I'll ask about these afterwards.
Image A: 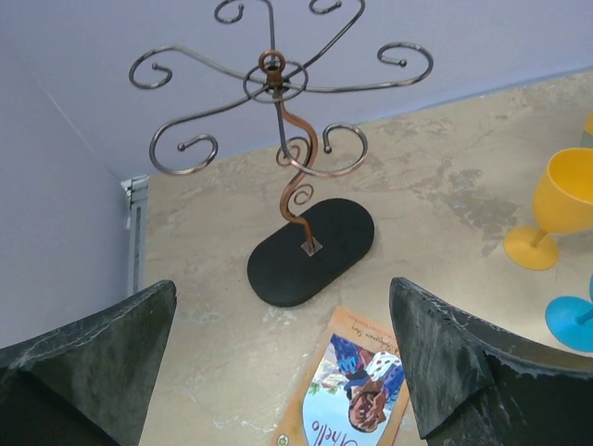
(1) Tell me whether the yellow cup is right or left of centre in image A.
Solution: right
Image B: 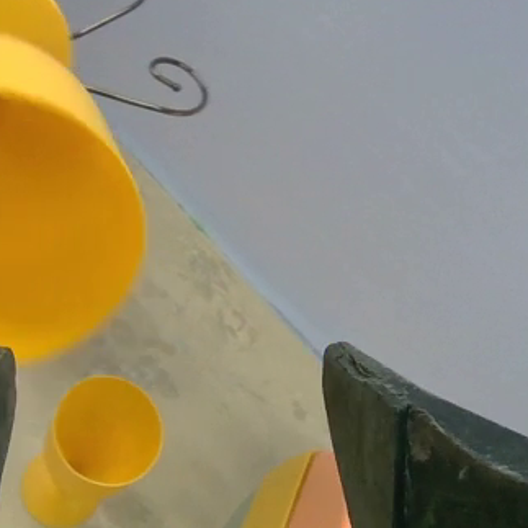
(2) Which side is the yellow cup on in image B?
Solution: left
